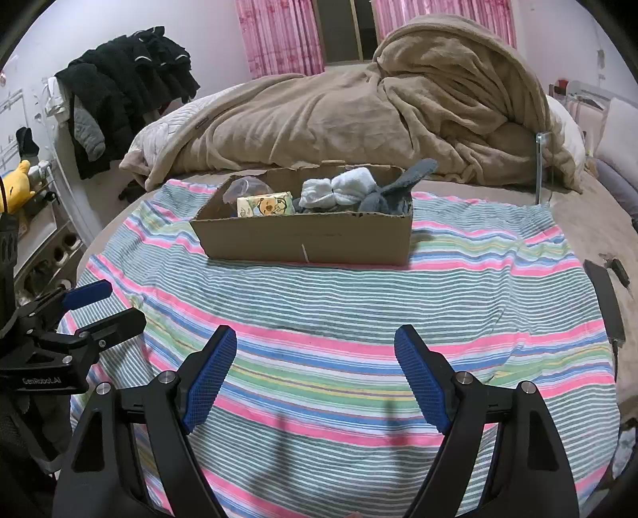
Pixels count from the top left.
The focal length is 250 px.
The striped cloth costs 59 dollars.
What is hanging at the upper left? Dark clothes
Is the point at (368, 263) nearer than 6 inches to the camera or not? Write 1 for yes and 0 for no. 0
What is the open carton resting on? The open carton is resting on a striped cloth spread over the bed.
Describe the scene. Black robot arms with blue-padded grippers reach over a bed covered with a colourful striped cloth. An open cardboard box holding socks and a small yellow package sits on the cloth, with a bunched beige duvet behind it. Pink curtains and hanging dark clothes are in the background.
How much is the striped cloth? 59 dollars
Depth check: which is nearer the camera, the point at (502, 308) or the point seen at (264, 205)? The point at (502, 308).
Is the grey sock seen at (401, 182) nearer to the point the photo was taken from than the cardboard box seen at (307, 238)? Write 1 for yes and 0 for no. 1
